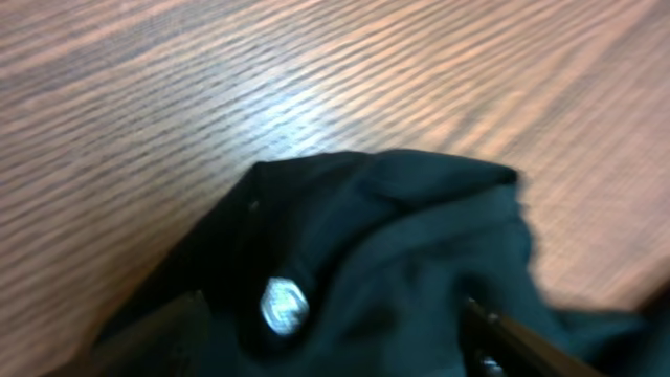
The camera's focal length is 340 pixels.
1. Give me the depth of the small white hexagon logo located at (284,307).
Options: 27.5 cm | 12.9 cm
12.9 cm
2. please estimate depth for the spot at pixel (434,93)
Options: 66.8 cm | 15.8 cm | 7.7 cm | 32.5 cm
15.8 cm
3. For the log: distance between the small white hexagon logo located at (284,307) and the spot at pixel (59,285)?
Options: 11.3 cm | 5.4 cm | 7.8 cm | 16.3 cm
7.8 cm
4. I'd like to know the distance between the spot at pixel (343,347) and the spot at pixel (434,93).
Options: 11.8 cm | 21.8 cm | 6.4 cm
11.8 cm
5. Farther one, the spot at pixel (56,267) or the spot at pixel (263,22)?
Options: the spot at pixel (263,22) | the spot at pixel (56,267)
the spot at pixel (263,22)
